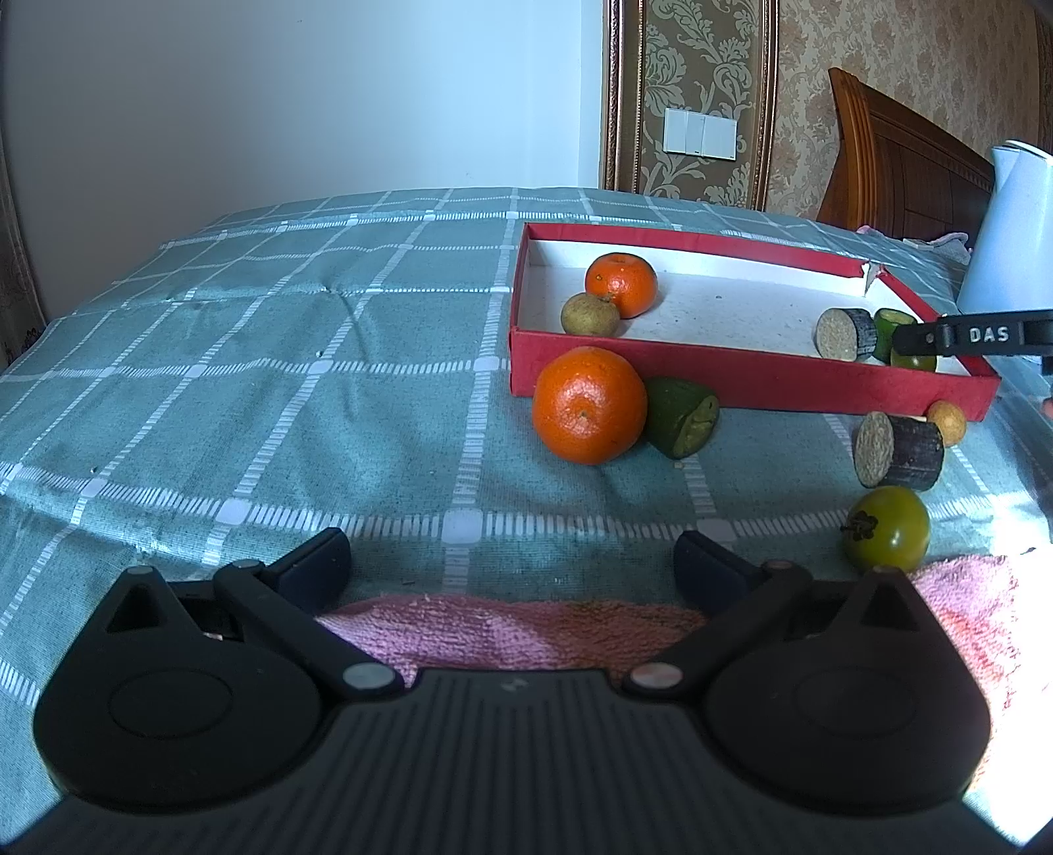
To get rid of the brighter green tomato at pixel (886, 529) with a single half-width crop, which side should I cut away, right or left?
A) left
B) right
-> B
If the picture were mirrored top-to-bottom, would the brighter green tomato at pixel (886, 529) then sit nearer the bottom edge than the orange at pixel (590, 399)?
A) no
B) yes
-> A
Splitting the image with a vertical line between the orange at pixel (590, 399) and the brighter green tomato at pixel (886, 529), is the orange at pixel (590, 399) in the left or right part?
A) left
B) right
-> A
